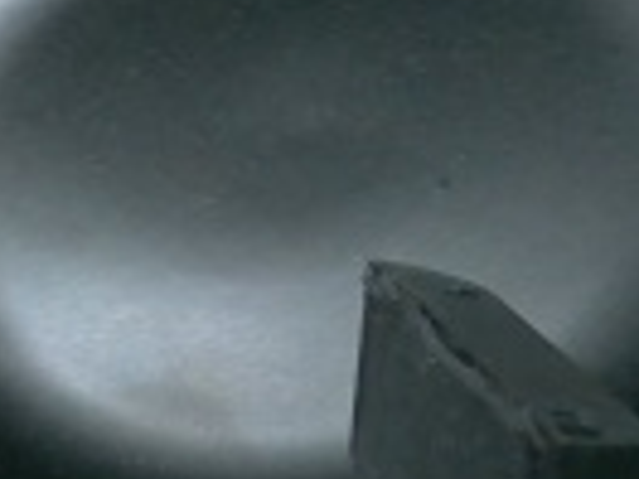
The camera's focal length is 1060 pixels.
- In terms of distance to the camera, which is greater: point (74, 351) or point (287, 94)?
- Point (287, 94)
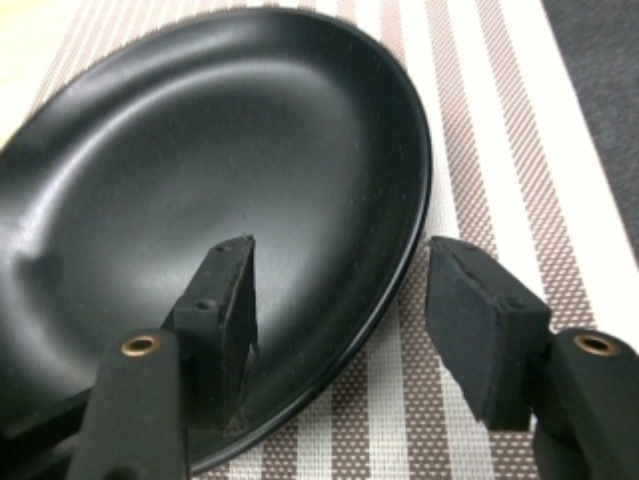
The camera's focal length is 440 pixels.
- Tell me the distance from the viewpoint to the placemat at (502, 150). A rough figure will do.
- Approximately 0.17 m
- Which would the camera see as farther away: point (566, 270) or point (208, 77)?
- Point (208, 77)
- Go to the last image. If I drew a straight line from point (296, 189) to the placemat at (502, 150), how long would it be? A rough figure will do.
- Approximately 0.08 m
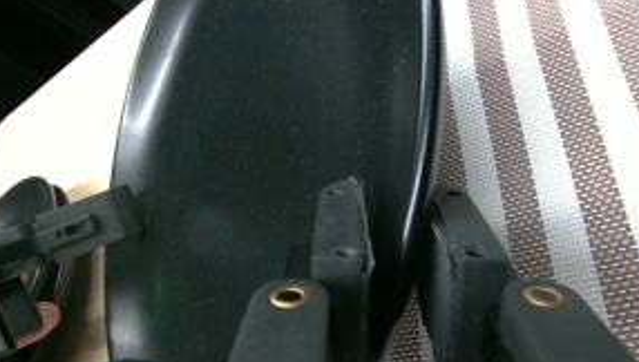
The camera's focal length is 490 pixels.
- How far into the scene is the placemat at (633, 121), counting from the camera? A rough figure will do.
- Approximately 0.14 m
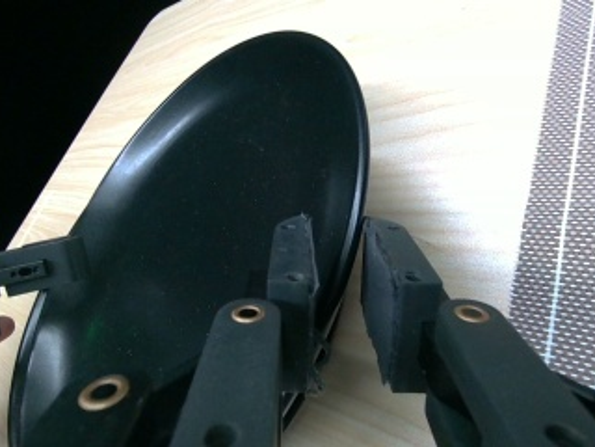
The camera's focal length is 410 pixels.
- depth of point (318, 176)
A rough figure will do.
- Approximately 0.17 m
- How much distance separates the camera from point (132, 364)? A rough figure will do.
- Approximately 0.20 m
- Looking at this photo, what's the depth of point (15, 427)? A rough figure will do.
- Approximately 0.20 m
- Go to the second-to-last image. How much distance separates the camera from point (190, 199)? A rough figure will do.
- Approximately 0.22 m
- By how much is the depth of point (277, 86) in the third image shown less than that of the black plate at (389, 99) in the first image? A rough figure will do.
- 0.04 m
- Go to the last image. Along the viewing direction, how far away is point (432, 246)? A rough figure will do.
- Approximately 0.16 m
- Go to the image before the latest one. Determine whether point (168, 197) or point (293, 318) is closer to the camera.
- Point (293, 318)
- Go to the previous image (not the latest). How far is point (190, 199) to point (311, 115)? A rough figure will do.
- Approximately 0.08 m
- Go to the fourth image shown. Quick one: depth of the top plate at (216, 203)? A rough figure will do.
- Approximately 0.22 m
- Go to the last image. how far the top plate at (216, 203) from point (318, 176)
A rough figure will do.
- Approximately 0.07 m
